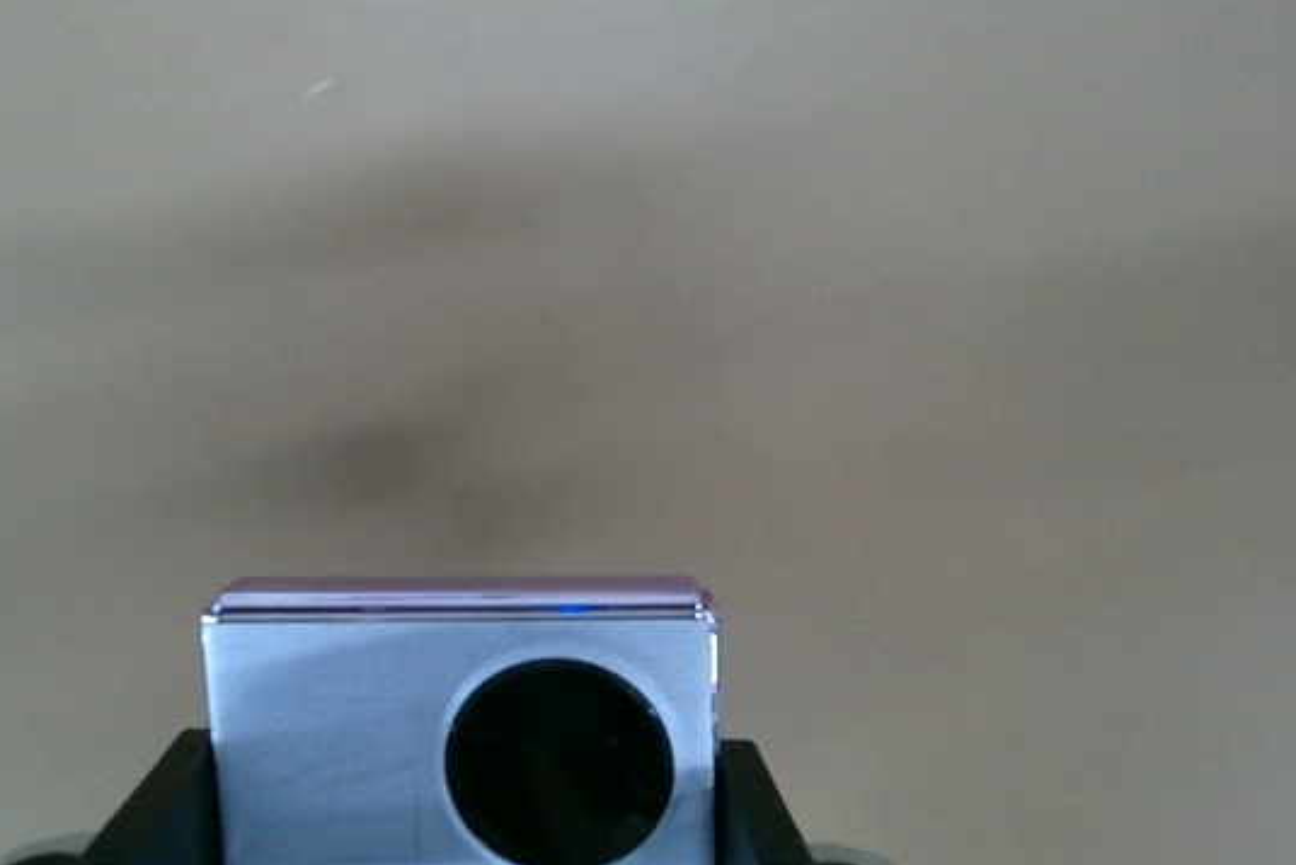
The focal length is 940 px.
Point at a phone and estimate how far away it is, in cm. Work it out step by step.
Pixel: (463, 764)
Endpoints: (220, 782), (714, 779)
Apparent span = √((714 - 220)² + (782 - 779)²) = 494 px
Real span ≈ 7.2 cm
Depth = focal length · real span / apparent span = 940 · 7.2 / 494 = 13.7 cm
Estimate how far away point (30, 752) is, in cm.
37.4
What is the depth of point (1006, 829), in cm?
42.5
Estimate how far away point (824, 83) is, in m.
0.30
